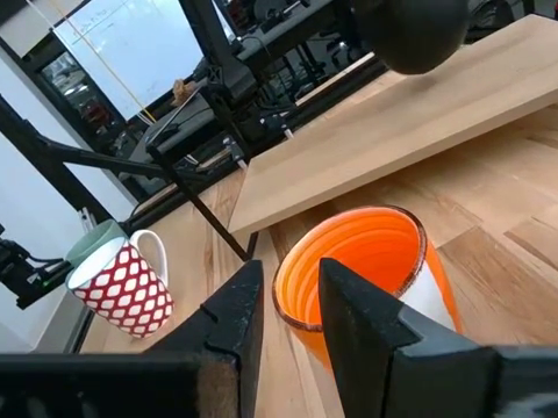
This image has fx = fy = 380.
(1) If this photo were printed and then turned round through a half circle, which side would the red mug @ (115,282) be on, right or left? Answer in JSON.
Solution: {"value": "right"}
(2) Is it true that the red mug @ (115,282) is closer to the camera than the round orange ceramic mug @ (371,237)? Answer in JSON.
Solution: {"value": "no"}
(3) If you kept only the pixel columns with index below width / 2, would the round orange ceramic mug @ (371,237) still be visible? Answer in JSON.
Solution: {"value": "no"}
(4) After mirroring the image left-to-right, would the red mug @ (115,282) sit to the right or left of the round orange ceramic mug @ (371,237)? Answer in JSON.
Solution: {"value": "right"}
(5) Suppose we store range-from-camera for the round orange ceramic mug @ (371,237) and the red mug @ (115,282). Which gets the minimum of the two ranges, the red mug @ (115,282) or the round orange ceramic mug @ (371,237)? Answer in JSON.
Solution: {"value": "the round orange ceramic mug"}
